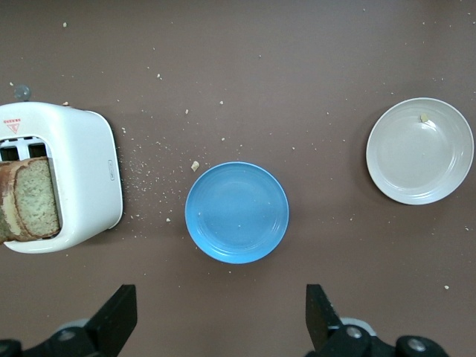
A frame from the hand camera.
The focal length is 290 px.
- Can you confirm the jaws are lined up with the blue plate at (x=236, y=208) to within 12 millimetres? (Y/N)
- N.
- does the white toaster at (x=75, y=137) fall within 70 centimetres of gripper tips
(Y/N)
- Y.
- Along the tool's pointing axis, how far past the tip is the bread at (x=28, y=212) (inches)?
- 8 inches.
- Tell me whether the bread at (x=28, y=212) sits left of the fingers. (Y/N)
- Y.
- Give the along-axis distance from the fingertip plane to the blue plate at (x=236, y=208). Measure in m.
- 0.40 metres.
